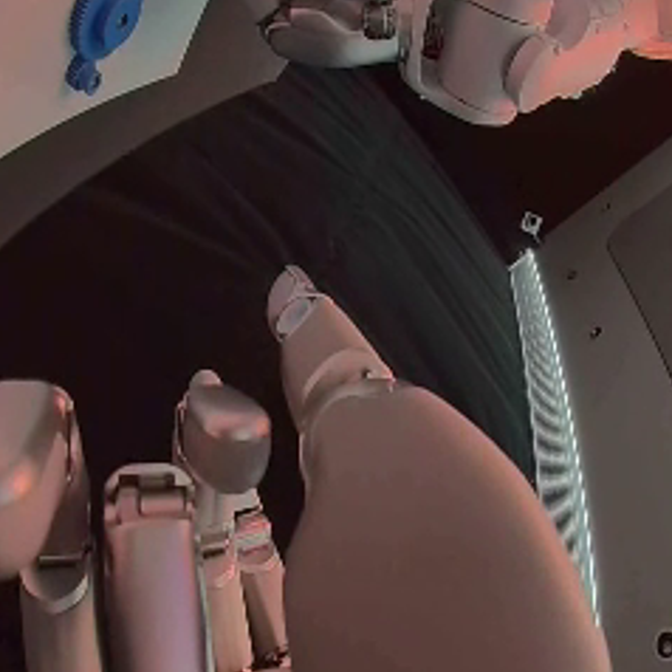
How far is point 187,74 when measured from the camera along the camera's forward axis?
16.39 inches

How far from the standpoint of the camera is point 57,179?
0.299 metres

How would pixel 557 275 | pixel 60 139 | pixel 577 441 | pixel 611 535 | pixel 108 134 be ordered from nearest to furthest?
pixel 60 139
pixel 108 134
pixel 611 535
pixel 577 441
pixel 557 275

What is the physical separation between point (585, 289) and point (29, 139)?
2789 millimetres

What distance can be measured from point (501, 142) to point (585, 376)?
1665 mm

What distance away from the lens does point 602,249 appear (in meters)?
2.332

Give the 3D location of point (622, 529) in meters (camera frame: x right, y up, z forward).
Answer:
(1.206, -0.568, 1.238)

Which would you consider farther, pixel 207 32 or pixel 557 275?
pixel 557 275

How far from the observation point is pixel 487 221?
3025 mm

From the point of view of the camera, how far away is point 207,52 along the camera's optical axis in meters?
0.421

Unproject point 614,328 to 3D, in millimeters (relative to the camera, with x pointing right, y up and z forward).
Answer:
(1591, 109, 1895)

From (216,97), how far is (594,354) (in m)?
2.173

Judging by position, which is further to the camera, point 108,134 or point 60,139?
point 108,134

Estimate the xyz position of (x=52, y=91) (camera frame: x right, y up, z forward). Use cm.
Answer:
(-19.6, 15.3, 21.5)

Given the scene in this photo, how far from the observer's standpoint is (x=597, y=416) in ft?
5.498

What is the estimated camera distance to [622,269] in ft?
6.801

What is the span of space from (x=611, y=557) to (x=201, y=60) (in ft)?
5.848

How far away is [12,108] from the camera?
18.7cm

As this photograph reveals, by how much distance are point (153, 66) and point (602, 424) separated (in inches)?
80.60

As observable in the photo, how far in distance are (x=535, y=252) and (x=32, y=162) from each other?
3.393 metres

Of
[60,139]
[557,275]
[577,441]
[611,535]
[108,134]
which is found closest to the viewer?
[60,139]

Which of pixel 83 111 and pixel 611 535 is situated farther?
pixel 611 535

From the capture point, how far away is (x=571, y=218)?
2.858 metres
